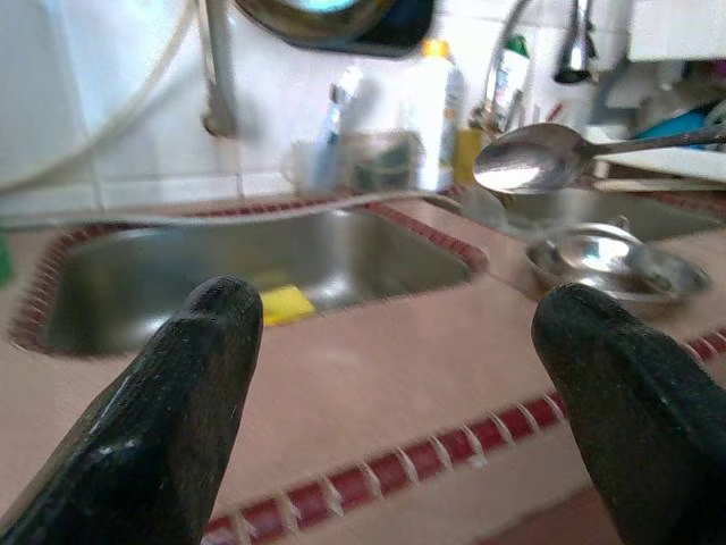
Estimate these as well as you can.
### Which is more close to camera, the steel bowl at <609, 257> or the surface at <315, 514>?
The surface at <315, 514>.

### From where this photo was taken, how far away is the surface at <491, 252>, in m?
0.479 m.

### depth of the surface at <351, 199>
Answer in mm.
668 mm.

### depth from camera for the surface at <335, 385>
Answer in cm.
26.7 cm.

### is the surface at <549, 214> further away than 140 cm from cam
No.

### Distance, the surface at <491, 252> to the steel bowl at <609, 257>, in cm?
11.0 cm.

